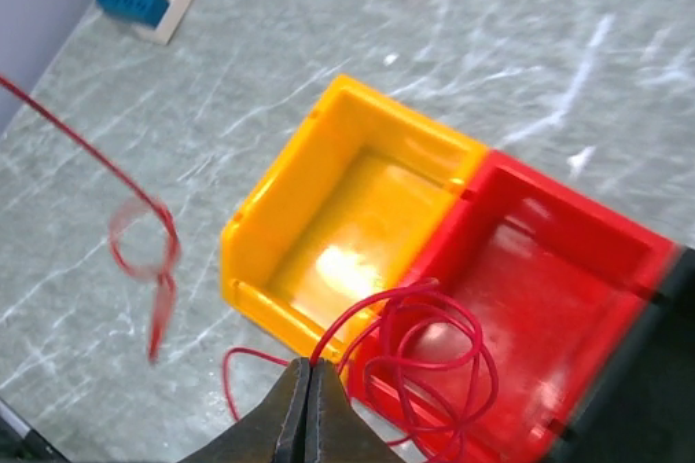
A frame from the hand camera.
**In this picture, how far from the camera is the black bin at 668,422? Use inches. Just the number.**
13.6

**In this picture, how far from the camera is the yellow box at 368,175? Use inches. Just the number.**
17.1

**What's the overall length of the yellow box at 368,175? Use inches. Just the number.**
7.1

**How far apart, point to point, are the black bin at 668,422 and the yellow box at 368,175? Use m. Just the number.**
0.275

